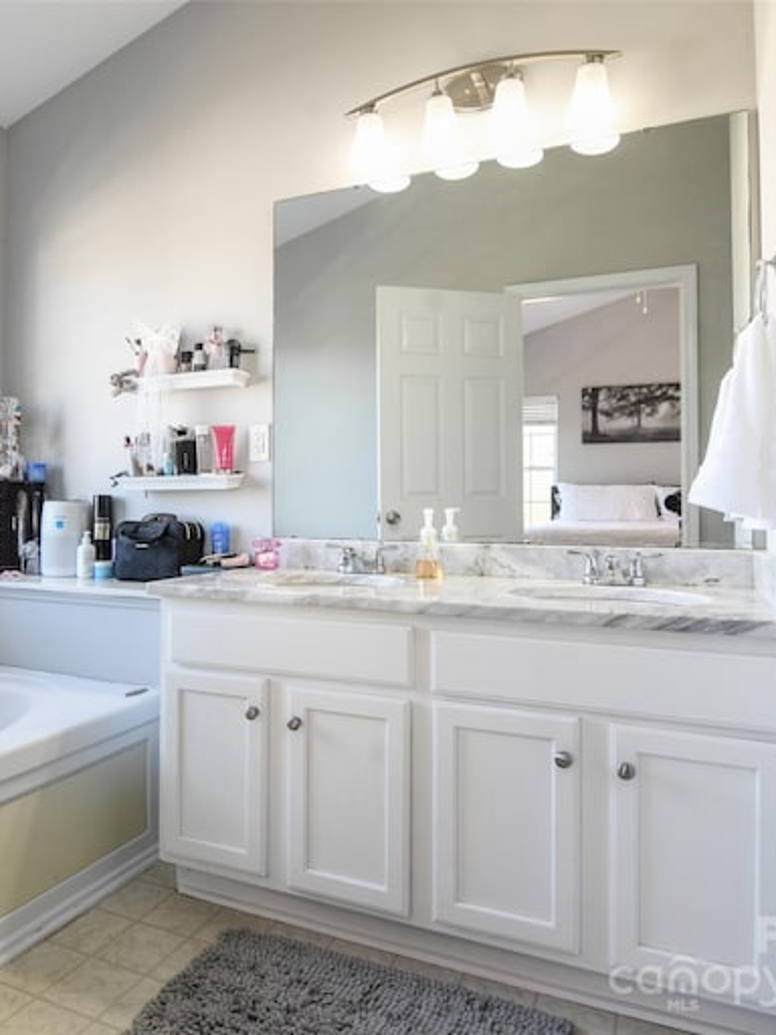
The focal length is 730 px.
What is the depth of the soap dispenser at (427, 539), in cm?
213.9
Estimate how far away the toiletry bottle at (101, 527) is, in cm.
271.7
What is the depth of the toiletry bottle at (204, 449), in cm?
255.5
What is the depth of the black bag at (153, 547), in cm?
248.0
